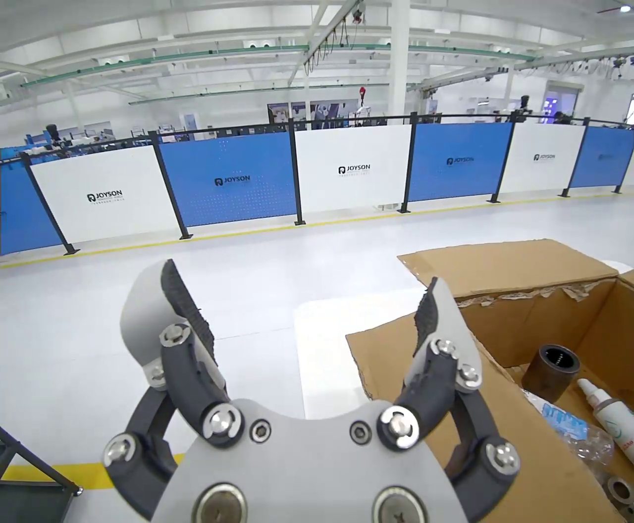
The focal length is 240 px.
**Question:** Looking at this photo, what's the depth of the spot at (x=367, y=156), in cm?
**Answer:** 273.4

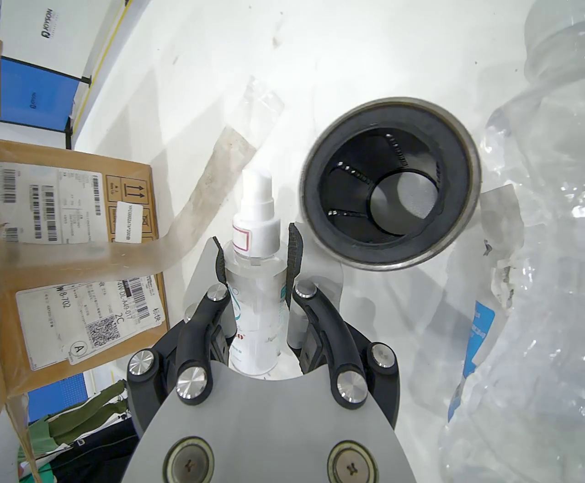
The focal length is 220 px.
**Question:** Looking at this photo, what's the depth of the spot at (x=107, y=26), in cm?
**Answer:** 223.0

